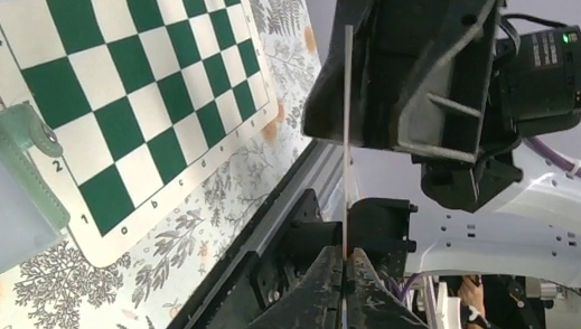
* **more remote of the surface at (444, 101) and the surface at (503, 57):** The surface at (503, 57)
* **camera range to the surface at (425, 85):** 0.196m
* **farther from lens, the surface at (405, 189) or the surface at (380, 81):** The surface at (405, 189)
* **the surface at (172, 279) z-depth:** 0.393m
